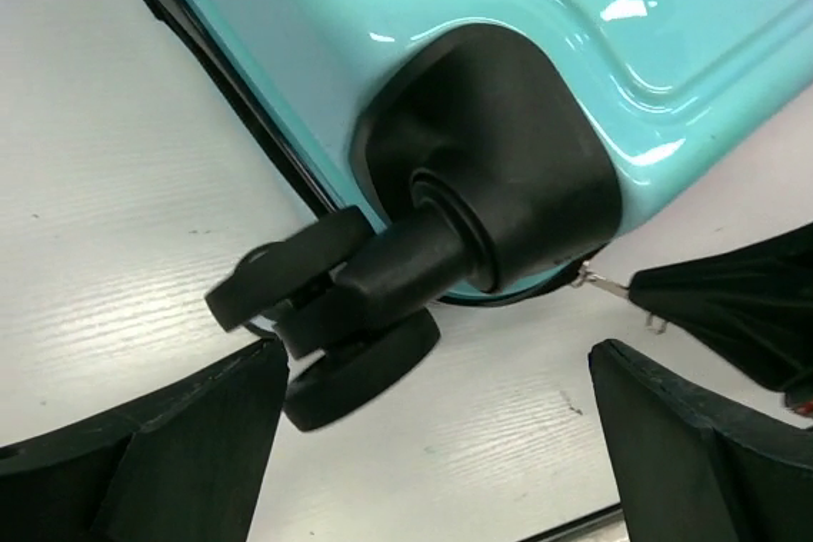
the teal shell at (680, 36) left-right relation to gripper: right
end effector advance needed to reach the teal shell at (680, 36) (millimeters): 100
